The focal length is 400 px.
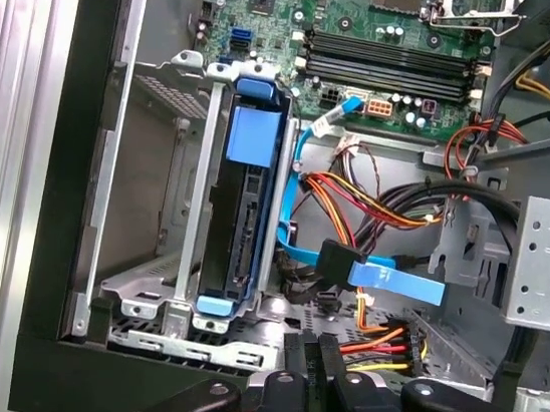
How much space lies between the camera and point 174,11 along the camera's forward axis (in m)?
0.283

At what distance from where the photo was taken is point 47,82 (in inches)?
14.01

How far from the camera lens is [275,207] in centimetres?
20.0

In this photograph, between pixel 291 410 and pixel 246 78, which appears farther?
pixel 246 78

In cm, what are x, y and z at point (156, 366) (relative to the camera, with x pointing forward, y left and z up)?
(17.8, 5.2, -7.1)

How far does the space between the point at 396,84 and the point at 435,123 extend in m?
0.046

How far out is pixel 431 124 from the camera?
0.323 meters

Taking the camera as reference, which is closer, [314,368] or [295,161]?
[314,368]

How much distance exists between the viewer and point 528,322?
18.0 centimetres

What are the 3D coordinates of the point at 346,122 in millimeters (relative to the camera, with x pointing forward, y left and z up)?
(332, -61, 70)

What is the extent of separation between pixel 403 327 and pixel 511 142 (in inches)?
7.48

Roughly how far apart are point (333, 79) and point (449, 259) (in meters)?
0.167

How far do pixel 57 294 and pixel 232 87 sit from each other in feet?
0.410

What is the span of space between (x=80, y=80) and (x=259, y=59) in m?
0.172

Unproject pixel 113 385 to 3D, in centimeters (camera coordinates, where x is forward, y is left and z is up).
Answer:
(17.9, 7.1, -8.0)

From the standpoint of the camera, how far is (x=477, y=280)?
28.0 centimetres

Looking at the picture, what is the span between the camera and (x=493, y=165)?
287 mm

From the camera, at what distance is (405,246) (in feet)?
1.115

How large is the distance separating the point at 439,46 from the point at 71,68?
0.913 ft

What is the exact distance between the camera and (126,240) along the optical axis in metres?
0.262

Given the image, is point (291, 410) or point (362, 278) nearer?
point (291, 410)

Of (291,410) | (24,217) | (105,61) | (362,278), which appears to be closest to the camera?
(291,410)

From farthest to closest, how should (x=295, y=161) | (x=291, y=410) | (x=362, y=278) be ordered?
(x=295, y=161) → (x=362, y=278) → (x=291, y=410)
